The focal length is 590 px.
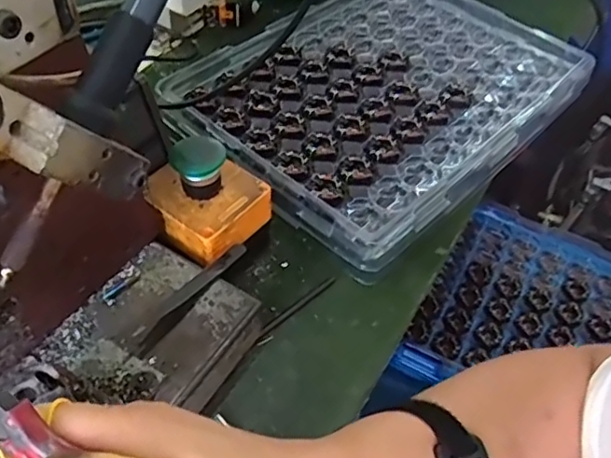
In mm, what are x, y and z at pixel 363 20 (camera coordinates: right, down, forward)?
(65, -235, 679)

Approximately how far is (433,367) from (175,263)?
37.4 cm

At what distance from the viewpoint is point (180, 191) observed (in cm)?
43.0

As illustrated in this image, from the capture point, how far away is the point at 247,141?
51.8cm

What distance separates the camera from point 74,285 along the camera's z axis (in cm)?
36.7

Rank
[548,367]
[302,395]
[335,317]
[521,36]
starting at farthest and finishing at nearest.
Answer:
[521,36], [335,317], [302,395], [548,367]

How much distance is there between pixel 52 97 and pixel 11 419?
115 millimetres

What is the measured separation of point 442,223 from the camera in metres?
0.51

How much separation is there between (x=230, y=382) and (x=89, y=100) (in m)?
0.25

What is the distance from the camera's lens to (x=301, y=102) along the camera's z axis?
56.5cm

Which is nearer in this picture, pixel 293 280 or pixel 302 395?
pixel 302 395

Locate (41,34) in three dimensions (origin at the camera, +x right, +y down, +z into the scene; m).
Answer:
(-0.093, -0.068, 0.208)

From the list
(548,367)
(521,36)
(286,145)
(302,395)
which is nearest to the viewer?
(548,367)

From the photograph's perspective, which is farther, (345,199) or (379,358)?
(345,199)

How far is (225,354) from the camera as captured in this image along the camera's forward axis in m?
0.38

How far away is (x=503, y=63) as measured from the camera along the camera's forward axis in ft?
2.11

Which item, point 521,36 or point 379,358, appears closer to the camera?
point 379,358

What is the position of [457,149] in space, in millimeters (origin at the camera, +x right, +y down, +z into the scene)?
(139, -72, 553)

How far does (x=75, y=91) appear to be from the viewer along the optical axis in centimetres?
21.7

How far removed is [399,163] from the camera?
525 mm

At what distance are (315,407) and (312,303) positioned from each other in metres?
0.08

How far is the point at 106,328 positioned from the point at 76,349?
0.071 feet

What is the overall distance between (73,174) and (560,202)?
1.05 meters
